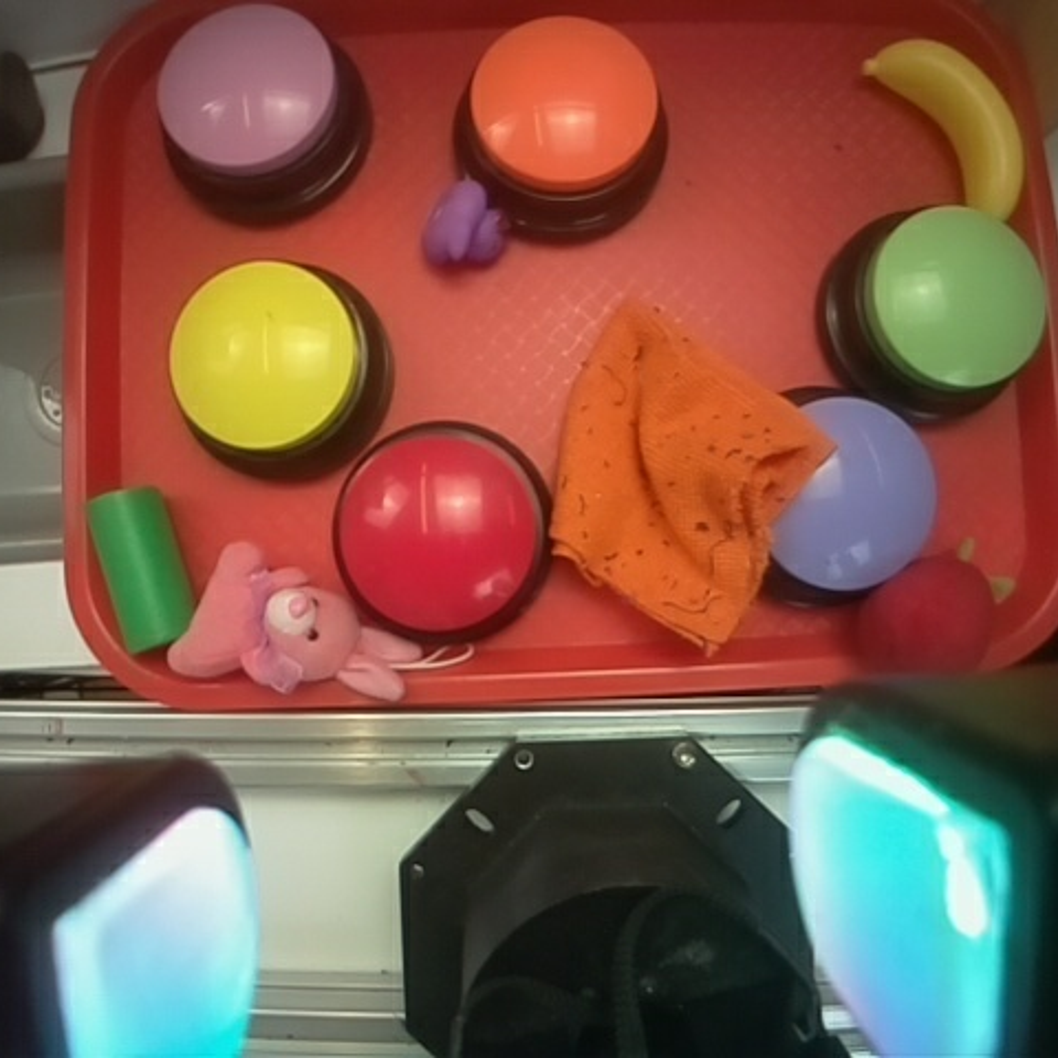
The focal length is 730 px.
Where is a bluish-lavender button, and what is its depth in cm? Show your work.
Location: (865, 488)
Edge pixels: (837, 594), (883, 406)
Apparent size = √((883 − 837)² + (594 − 406)²) = 194 px
Physical size ≈ 7.1 cm
Distance from the camera = focal length × physical size ÷ apparent size = 730 × 7.1 ÷ 194 = 26.7 cm
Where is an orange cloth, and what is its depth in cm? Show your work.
Location: (677, 474)
Edge pixels: (602, 588), (738, 368)
Apparent size = √((738 − 602)² + (588 − 368)²) = 259 px
Physical size ≈ 9.5 cm
Distance from the camera = focal length × physical size ÷ apparent size = 730 × 9.5 ÷ 259 = 26.8 cm
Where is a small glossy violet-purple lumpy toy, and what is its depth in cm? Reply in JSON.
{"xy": [459, 223], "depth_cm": 27.5}
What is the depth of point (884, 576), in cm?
26.4
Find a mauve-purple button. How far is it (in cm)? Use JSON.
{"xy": [252, 87], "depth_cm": 26.7}
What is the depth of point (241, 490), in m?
0.292
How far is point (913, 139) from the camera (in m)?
0.300
